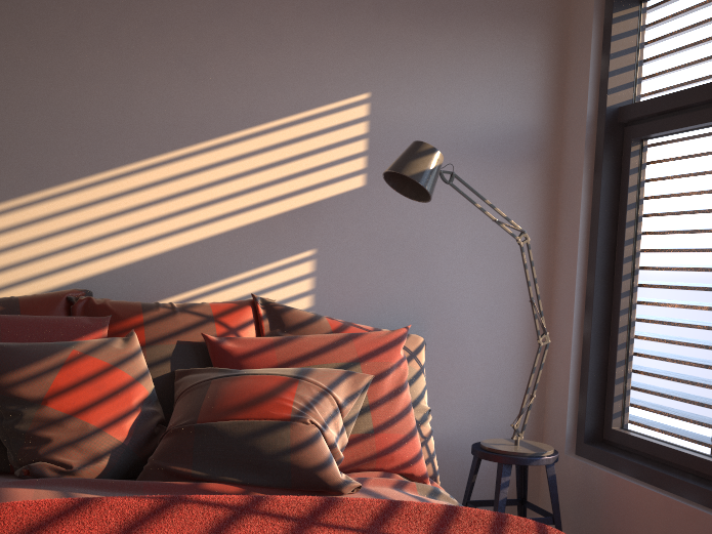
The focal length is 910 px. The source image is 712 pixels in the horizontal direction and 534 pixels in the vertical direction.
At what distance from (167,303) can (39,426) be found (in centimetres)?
85

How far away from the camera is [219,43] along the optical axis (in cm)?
356

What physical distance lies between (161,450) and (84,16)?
1.74 m

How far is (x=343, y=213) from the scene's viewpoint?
3.71 meters

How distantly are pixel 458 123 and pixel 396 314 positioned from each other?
837 mm

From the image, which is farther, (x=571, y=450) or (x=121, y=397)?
(x=571, y=450)

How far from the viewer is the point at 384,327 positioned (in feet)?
12.4

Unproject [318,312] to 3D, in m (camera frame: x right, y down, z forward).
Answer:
(-0.15, 0.18, 3.68)

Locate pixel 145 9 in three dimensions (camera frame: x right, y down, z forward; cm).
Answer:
(-79, -97, 347)

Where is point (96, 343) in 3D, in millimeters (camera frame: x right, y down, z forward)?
(-837, 248, 2894)

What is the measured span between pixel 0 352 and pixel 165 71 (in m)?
1.35

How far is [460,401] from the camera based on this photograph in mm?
3873

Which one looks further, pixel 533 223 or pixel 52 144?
pixel 533 223

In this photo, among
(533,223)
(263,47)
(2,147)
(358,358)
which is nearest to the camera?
(358,358)

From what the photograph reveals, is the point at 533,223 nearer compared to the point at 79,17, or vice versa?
the point at 79,17

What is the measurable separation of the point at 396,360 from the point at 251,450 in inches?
30.9

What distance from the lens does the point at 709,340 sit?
3260 mm

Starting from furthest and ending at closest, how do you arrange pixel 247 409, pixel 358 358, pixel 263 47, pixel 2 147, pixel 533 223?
pixel 533 223 > pixel 263 47 > pixel 2 147 > pixel 358 358 > pixel 247 409

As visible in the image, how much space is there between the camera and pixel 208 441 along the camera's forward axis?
8.33 feet

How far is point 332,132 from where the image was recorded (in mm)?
3692

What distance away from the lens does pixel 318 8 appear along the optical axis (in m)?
3.67

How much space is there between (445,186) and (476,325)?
1.99ft

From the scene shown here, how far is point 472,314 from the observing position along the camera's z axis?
388 cm
